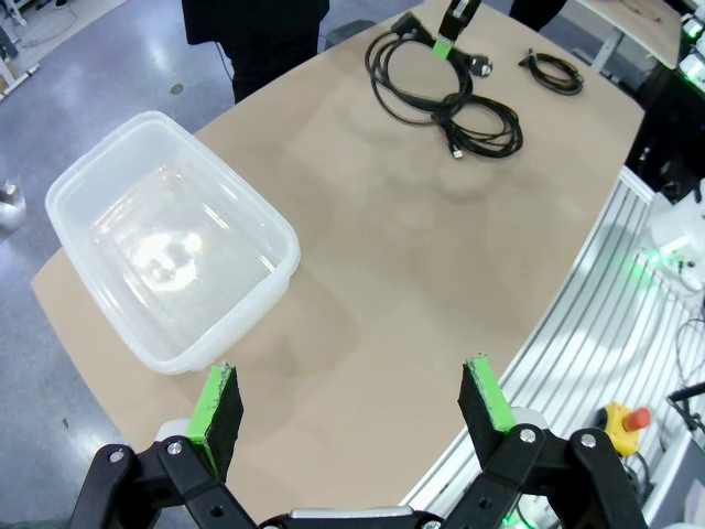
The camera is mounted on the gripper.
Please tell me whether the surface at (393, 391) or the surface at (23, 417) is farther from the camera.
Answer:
Looks like the surface at (23, 417).
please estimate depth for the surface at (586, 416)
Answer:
599 mm, roughly.
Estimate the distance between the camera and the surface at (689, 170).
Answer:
Estimated at 1792 mm.
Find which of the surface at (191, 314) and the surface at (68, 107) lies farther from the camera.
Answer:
The surface at (68, 107), I'd say.
